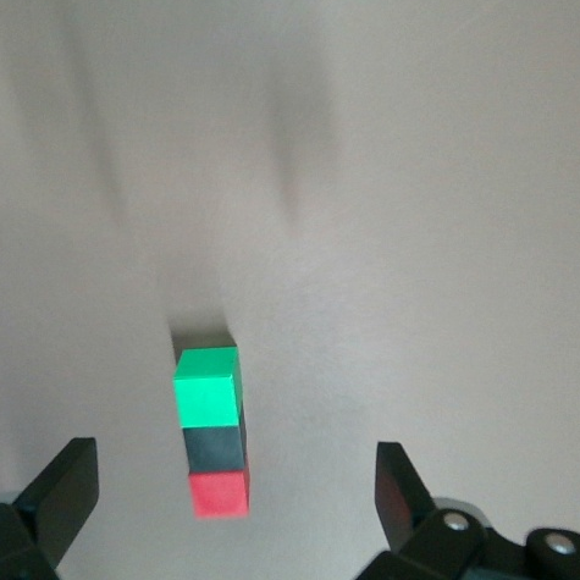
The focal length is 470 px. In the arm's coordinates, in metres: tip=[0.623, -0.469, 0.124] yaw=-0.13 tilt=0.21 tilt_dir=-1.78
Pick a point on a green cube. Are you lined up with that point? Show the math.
Green cube: at (206, 387)
Going straight down, the gripper lands at: (253, 334)
Gap right in the picture ~ -0.023 m
Gap up in the picture ~ -0.011 m
Picture right, in the arm's axes = (cos(yaw), sin(yaw)) = (cos(-0.13), sin(-0.13)) = (0.992, -0.130)
Picture up, in the arm's axes = (-sin(yaw), cos(yaw)) = (0.130, 0.992)
Move = gap right * picture right + gap up * picture up = -0.023 * (0.992, -0.130) + (-0.011) * (0.130, 0.992) = (-0.024, -0.008) m
Goal = tip + move = (0.623, -0.469) + (-0.024, -0.008) = (0.599, -0.477) m
Distance to move = sqrt((-0.024)**2 + (-0.008)**2) = 0.025 m
Lined up (within 0.02 m)? 0.025 >= 0.02, so no
